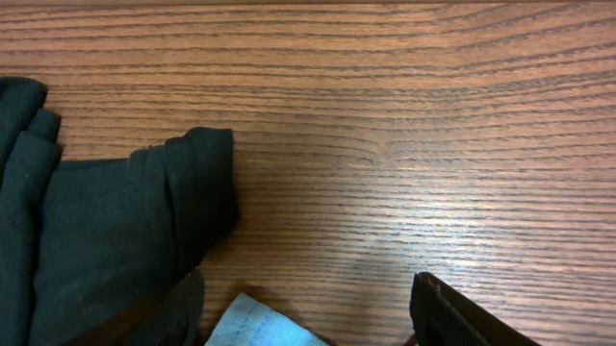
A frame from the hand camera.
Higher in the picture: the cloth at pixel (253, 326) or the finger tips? the finger tips
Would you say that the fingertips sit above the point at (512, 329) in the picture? yes
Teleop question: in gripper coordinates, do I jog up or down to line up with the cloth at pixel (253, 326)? down
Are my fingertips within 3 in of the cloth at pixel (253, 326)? yes
